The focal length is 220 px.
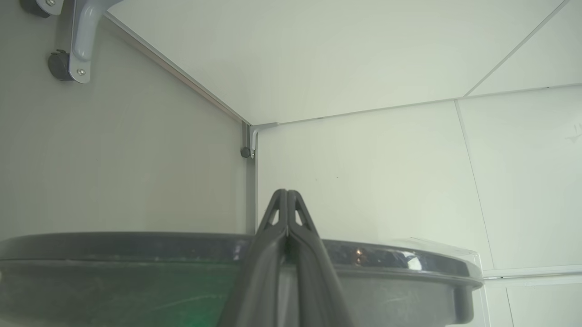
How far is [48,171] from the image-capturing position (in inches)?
16.03

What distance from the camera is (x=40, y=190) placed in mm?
392

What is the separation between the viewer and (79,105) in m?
0.474

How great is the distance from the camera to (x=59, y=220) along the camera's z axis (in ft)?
1.356

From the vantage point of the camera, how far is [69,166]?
0.443m

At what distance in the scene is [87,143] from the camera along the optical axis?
483 millimetres

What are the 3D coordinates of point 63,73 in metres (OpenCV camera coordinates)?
(-0.462, -0.181, 0.427)

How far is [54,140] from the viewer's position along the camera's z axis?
1.384 feet

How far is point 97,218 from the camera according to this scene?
484 millimetres

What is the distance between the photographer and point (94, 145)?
498 millimetres
